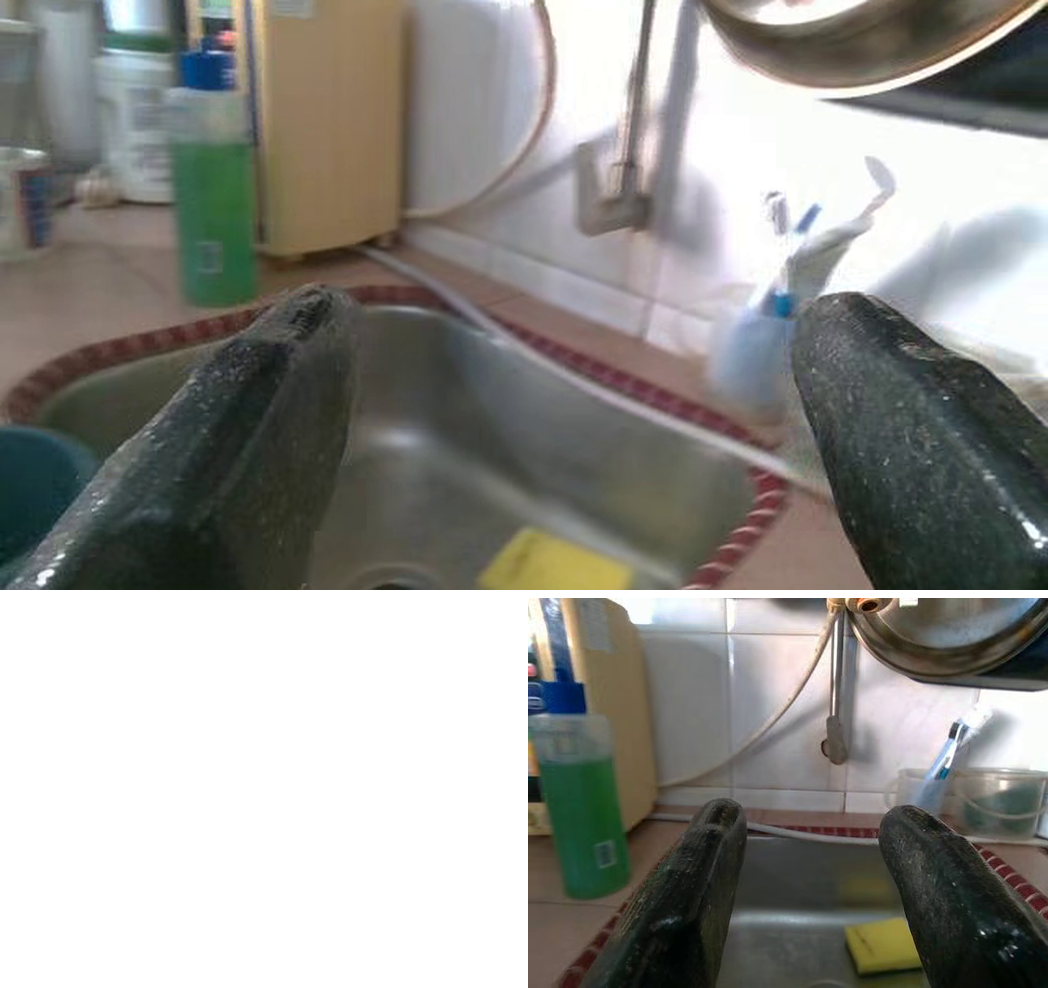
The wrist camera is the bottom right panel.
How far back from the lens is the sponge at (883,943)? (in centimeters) 44.5 centimeters
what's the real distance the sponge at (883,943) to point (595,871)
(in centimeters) 36.7 centimeters
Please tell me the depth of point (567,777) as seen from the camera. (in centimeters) 27.4 centimeters
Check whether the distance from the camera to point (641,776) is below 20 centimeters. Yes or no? no
